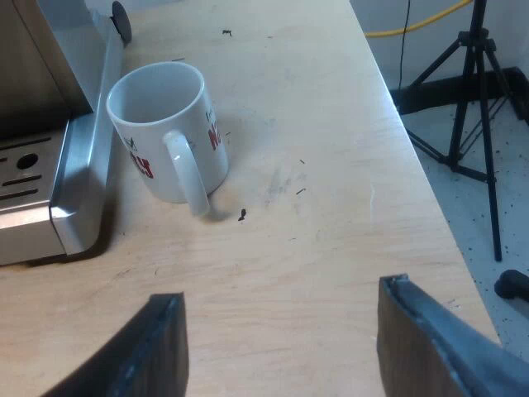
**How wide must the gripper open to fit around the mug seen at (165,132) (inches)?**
About 3.0in.

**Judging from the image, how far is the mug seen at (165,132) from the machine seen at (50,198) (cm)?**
About 10.7cm.

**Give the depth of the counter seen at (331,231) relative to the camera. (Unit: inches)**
About 16.5in.

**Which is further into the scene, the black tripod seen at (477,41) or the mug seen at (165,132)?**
The black tripod.

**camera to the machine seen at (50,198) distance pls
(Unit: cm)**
About 40.4cm.

